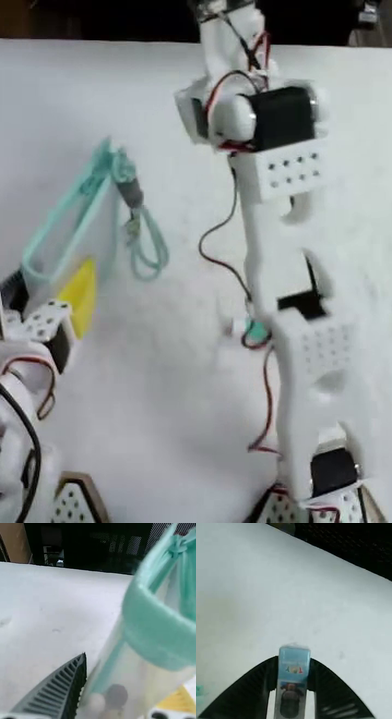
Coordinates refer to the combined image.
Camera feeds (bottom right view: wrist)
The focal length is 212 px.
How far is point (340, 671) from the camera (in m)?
0.308
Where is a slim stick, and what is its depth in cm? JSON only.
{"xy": [293, 656], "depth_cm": 12.7}
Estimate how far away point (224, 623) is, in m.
0.313
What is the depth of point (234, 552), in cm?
34.9
